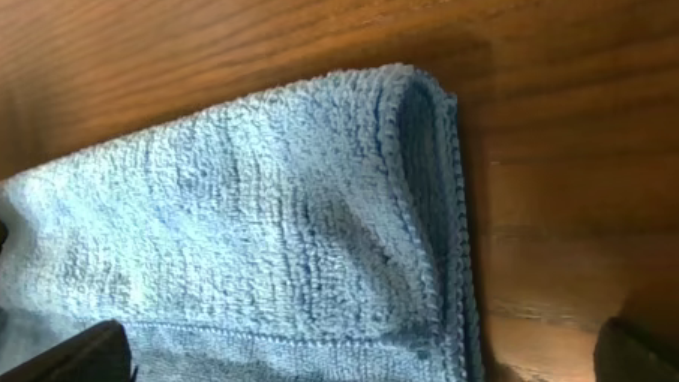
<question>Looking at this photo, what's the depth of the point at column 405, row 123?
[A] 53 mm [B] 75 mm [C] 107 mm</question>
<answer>[C] 107 mm</answer>
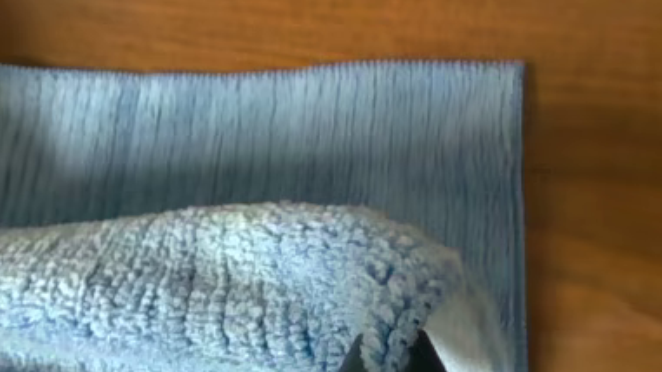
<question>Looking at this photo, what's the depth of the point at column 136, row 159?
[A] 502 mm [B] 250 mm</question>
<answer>[B] 250 mm</answer>
